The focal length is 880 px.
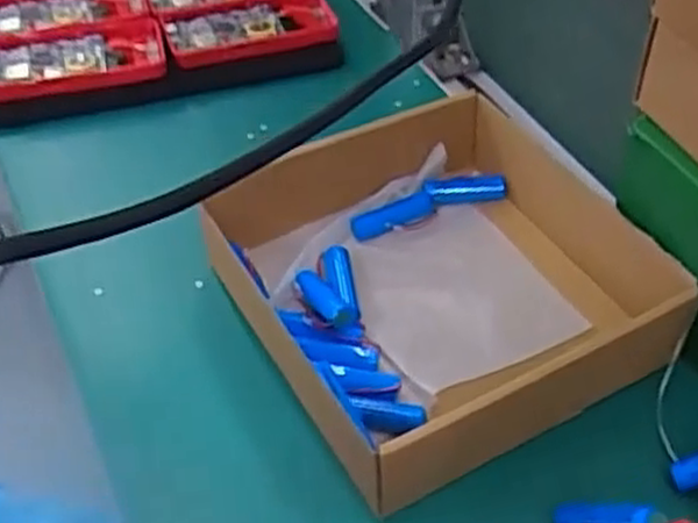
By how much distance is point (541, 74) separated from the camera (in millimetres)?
1243

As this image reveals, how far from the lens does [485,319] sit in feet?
1.545

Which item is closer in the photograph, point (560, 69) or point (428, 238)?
point (428, 238)

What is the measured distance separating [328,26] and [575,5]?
607 millimetres

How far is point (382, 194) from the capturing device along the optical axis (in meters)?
0.537

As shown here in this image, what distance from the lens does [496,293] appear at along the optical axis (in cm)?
47.7

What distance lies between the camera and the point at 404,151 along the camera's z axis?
540 mm

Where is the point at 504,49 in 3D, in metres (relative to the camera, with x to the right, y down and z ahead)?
(0.217, -0.295, 1.226)

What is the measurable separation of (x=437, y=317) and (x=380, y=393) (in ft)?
0.206

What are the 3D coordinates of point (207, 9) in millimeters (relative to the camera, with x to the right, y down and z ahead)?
(-103, -186, 677)

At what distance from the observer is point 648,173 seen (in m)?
0.434

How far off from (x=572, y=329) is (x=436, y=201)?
0.422ft

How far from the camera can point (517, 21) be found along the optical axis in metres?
1.178

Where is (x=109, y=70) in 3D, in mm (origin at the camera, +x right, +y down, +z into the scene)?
(-160, -129, 624)

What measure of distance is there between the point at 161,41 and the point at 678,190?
0.394m

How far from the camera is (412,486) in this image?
0.394 metres

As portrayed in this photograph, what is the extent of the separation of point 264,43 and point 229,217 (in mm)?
185

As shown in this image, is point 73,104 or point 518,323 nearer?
point 518,323

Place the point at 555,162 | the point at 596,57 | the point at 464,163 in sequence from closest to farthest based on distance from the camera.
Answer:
the point at 555,162, the point at 464,163, the point at 596,57

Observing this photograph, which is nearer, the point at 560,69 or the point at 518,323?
the point at 518,323

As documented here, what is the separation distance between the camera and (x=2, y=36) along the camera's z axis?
2.165ft

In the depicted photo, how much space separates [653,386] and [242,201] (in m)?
0.248

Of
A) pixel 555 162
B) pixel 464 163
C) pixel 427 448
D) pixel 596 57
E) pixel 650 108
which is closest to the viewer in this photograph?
pixel 427 448
